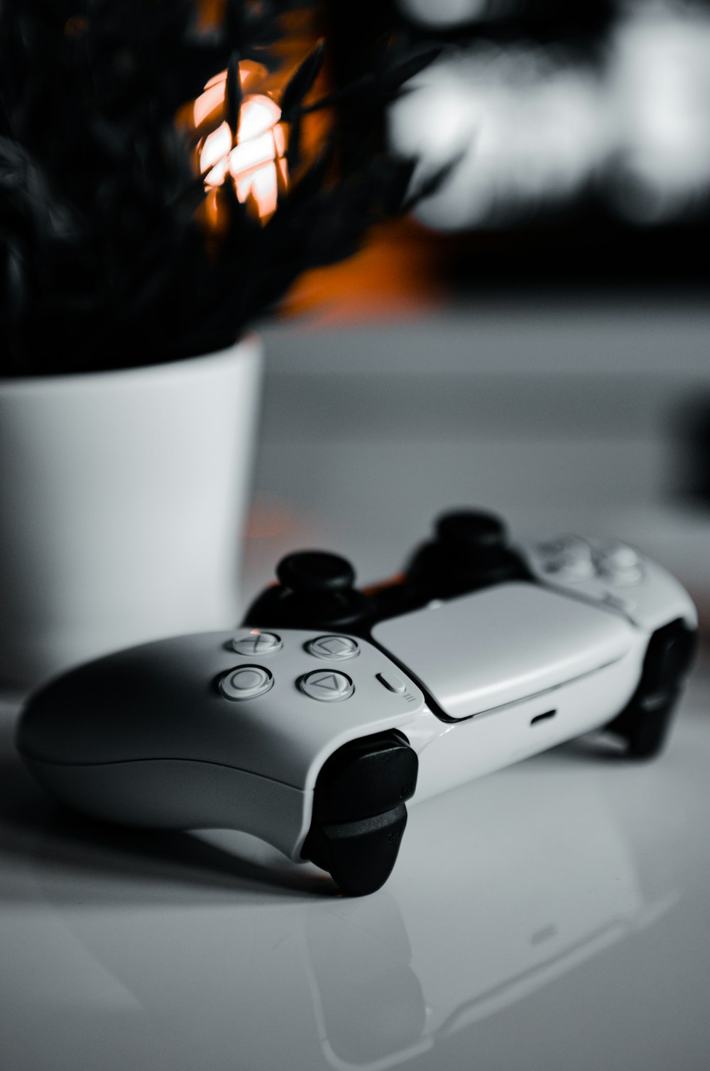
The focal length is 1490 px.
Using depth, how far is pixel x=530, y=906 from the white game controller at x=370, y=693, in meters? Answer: 0.056
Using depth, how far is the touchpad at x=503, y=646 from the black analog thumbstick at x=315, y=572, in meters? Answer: 0.048
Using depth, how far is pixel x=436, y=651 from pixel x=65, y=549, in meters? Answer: 0.106
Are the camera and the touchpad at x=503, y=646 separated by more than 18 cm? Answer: Yep
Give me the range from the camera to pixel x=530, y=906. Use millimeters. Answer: 310
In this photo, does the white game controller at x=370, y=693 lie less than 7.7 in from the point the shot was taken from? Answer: Nope
